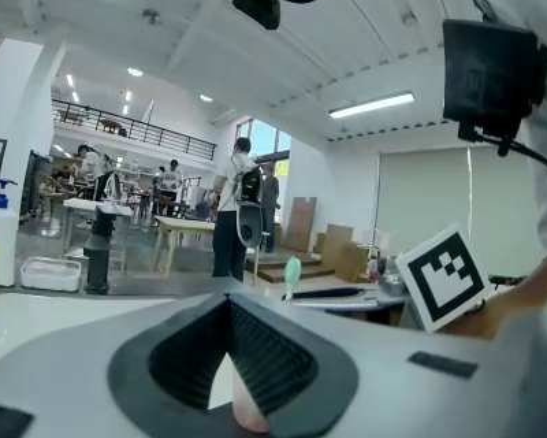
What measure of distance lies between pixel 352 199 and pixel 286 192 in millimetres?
1377

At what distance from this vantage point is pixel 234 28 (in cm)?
155.7

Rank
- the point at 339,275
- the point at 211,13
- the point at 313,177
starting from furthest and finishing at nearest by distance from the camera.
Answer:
the point at 313,177, the point at 339,275, the point at 211,13

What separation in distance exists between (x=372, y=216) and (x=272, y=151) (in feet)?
7.819

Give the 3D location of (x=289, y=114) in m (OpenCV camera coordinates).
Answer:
(0.294, -1.624, 3.025)

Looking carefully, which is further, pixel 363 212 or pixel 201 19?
pixel 363 212

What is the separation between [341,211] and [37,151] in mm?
4801

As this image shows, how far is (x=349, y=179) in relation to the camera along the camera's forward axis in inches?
153.10

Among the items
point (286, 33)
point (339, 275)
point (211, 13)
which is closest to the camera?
point (211, 13)

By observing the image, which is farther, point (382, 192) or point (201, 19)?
point (382, 192)

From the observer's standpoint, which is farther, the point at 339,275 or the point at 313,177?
the point at 313,177

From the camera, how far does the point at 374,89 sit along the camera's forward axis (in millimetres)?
2270

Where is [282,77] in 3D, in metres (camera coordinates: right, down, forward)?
(0.184, -1.814, 2.341)

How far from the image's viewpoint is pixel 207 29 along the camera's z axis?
1.555 meters

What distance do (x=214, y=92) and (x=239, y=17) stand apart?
3.885ft

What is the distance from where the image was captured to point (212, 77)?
2.373m

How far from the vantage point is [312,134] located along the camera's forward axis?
3651 millimetres

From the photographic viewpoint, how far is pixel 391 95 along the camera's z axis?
2.260 metres

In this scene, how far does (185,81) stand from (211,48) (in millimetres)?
589

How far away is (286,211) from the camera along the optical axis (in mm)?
4519

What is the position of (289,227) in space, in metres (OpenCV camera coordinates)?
(0.339, 0.192, 4.498)

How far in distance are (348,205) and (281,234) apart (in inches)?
59.54

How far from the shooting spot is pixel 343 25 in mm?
1407
